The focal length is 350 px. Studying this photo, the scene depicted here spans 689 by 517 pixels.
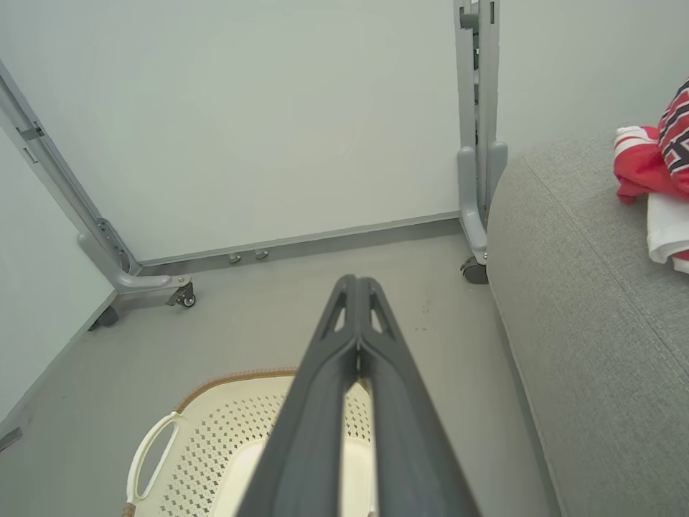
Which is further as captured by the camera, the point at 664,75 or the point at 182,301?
the point at 182,301

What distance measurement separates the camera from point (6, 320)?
658 mm

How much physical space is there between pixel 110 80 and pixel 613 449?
3.262 ft

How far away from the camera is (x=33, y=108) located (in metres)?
0.78

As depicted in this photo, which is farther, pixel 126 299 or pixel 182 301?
pixel 126 299

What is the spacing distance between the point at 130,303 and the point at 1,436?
443mm

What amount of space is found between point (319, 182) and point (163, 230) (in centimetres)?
46.1

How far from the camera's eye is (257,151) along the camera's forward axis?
2.665ft

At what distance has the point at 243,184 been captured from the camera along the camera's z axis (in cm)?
86.1

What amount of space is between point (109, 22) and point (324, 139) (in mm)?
479

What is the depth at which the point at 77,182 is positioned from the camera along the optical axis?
0.88 meters

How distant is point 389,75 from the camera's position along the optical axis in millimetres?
701

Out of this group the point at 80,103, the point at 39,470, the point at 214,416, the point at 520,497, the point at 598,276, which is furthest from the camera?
the point at 80,103

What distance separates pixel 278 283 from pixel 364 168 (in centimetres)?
36.5

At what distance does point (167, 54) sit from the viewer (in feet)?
2.30

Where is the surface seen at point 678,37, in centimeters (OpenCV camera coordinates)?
(61.7, -40.8, 61.6)

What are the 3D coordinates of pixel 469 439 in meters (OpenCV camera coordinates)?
(0.181, 0.262, 0.508)

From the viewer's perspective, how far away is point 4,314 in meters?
0.66

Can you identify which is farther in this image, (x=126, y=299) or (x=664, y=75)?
(x=126, y=299)

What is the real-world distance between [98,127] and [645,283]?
3.326 ft

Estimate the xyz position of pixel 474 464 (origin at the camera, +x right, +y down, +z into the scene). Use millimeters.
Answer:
(178, 284, 480)

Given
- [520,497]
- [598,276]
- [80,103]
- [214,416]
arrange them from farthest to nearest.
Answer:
[80,103]
[214,416]
[520,497]
[598,276]

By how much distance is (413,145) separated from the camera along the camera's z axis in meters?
0.78
